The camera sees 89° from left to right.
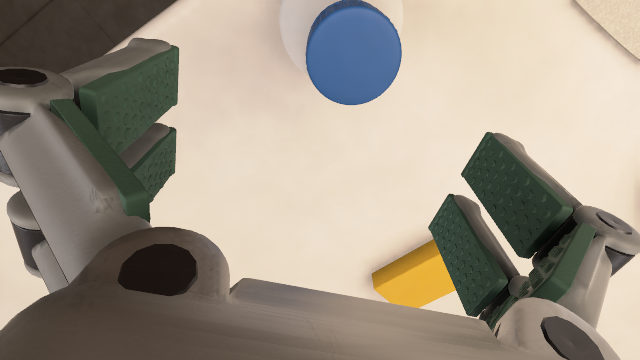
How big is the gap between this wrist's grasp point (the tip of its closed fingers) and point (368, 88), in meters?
0.03

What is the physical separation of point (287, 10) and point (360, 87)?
7.4 centimetres

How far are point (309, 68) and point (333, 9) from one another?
0.064 ft

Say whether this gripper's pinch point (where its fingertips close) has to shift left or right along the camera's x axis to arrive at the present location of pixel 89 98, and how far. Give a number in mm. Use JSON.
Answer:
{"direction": "left", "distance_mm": 51}

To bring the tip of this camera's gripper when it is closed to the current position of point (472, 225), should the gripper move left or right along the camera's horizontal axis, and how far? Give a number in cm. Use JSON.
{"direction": "right", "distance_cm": 5.6}

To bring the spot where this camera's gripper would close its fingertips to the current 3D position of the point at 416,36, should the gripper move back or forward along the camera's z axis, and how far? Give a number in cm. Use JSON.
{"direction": "forward", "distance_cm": 18.0}

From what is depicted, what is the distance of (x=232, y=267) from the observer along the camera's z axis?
484 mm

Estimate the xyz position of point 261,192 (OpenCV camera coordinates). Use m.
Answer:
(-0.073, 0.016, 0.408)

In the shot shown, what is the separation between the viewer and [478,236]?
118mm

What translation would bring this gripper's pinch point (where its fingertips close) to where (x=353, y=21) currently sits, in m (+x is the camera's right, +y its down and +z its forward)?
(0.009, -0.038, -0.027)

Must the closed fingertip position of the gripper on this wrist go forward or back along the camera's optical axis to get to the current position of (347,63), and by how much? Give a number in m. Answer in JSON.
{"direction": "back", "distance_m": 0.020}

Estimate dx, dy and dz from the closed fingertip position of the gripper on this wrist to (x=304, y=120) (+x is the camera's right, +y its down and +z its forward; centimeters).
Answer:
(-1.9, -5.3, 22.6)

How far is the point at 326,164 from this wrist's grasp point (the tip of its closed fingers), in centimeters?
25.7

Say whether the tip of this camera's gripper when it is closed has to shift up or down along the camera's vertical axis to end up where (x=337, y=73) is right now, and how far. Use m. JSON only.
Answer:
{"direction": "up", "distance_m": 0.025}

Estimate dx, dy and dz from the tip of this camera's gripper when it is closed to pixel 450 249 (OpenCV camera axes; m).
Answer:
(0.050, 0.039, 0.001)

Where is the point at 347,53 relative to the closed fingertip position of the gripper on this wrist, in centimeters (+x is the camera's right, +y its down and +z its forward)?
(0.7, -3.0, -2.2)

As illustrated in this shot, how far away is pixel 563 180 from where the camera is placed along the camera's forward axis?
15.70 inches

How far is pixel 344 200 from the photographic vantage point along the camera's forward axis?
1.362 ft

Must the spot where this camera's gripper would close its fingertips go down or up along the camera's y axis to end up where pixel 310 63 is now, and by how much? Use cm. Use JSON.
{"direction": "up", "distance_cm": 2.7}
